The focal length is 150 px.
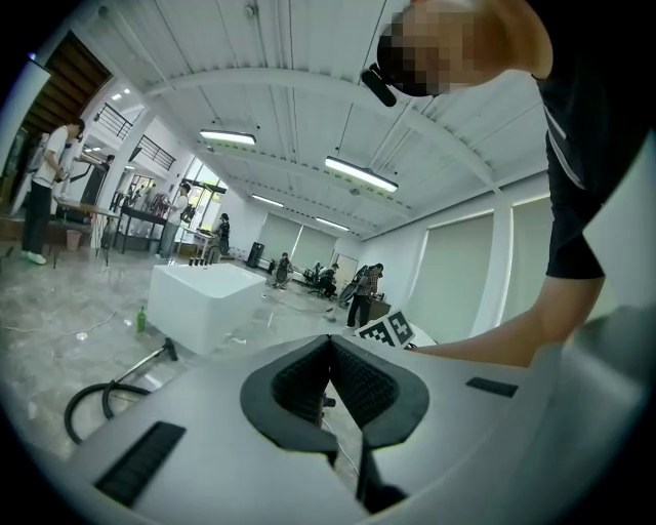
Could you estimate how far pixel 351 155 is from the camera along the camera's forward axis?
7.352 ft

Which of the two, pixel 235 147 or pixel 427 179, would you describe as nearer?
pixel 427 179

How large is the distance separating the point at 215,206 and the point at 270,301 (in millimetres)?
4663

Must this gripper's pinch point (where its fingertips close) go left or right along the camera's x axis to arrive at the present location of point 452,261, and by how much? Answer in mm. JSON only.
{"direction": "right", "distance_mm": 2065}

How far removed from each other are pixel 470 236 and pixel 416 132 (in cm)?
172.8

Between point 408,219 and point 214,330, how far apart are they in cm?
405.2

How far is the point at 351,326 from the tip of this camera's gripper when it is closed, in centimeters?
343.0

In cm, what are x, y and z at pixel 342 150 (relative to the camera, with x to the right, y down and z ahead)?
(24.4, -179.6, 218.6)

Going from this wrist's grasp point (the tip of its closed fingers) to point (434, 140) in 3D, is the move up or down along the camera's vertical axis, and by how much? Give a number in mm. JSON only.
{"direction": "up", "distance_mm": 1361}

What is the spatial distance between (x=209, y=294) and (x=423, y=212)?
3.670 metres

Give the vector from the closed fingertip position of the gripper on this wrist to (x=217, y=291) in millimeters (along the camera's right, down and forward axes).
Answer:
(-966, 215, 1062)

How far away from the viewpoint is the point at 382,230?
4711 millimetres

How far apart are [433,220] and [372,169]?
1.628 meters

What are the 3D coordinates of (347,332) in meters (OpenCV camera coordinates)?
(0.397, 1.415, 2.870)

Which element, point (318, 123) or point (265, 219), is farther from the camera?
point (265, 219)

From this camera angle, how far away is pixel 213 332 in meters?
1.115

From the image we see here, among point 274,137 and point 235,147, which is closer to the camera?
point 274,137

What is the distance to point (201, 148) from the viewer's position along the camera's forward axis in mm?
2650

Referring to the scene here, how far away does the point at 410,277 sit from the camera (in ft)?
9.803

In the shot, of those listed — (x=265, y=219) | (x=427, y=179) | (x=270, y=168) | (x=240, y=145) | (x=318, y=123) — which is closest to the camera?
(x=318, y=123)

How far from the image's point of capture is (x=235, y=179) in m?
4.535

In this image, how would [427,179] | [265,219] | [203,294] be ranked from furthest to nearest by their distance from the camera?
[265,219] → [427,179] → [203,294]

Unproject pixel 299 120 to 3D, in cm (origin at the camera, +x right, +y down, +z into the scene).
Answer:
(-40.4, -203.7, 176.5)

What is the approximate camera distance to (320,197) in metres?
4.309

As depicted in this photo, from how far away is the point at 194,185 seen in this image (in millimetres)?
4807

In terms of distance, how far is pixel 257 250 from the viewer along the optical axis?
204.61 inches

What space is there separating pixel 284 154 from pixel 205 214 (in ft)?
14.818
